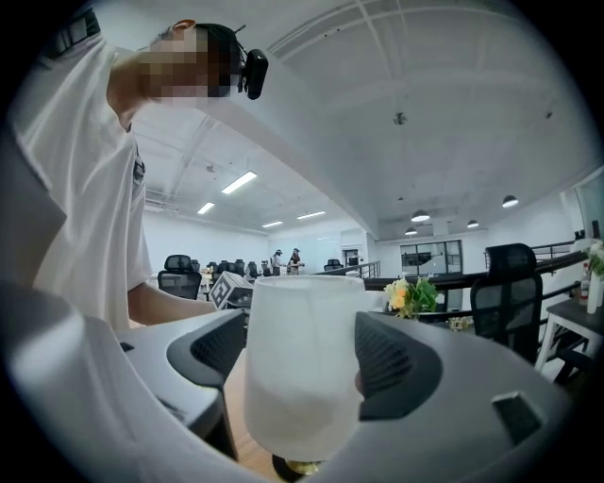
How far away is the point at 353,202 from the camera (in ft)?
8.840

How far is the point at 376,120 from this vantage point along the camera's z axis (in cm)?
185.7

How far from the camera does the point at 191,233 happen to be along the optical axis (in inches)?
178.72

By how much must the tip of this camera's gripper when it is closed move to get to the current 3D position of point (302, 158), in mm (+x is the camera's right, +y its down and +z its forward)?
(19, -860, 1181)

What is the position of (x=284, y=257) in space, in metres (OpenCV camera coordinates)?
(-0.724, 0.726, 6.145)

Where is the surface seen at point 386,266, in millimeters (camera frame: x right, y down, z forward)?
(3830, 1176, 5828)

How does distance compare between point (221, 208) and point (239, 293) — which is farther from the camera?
point (221, 208)

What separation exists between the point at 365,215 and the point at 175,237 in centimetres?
622.8

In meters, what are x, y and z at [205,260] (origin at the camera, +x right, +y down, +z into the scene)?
(-3.686, 0.788, 4.878)

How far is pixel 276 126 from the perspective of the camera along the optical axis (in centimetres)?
99.0

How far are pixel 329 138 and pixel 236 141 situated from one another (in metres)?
1.791

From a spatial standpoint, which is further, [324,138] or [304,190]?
[304,190]

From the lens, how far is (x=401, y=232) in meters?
5.465

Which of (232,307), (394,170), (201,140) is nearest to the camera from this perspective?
(232,307)

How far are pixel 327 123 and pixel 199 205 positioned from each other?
5.046m

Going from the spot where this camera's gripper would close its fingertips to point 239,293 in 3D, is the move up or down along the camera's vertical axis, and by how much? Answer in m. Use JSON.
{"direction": "down", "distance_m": 0.052}

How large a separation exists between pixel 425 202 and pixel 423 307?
241.12 inches

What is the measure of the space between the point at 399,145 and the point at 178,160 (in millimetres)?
4817

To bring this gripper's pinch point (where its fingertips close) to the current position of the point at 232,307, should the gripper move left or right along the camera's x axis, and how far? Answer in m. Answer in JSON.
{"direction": "left", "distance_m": 0.120}

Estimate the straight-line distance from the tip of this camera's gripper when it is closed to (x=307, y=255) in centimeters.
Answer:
564.5

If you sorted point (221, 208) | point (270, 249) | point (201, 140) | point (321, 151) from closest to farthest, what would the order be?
1. point (321, 151)
2. point (201, 140)
3. point (221, 208)
4. point (270, 249)

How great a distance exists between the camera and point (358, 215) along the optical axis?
3.102 metres

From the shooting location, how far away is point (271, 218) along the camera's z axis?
20.793 feet

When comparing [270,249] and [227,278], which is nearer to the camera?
[227,278]

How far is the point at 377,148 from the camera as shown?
2.532 metres

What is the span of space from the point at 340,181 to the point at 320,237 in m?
3.582

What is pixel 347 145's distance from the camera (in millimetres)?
2542
